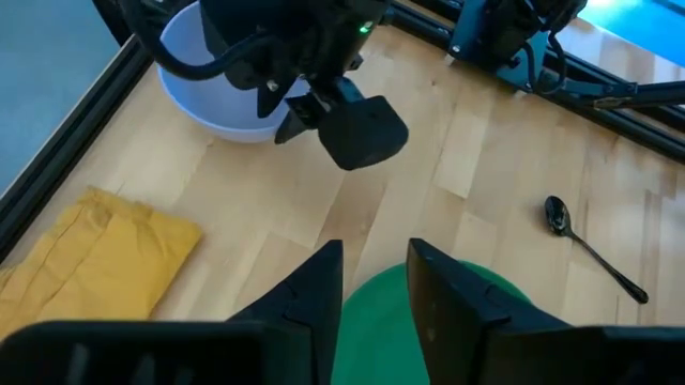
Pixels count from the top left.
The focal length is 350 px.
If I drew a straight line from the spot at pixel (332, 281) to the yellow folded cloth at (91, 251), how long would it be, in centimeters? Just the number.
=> 31.3
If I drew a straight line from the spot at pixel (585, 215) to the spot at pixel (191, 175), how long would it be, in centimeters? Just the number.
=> 46.2
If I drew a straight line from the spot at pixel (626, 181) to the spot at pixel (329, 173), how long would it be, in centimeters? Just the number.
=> 39.5
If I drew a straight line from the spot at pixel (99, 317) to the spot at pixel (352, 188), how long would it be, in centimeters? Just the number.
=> 25.7
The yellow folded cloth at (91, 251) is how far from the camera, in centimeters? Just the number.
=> 30.0
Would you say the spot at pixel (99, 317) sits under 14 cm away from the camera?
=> No
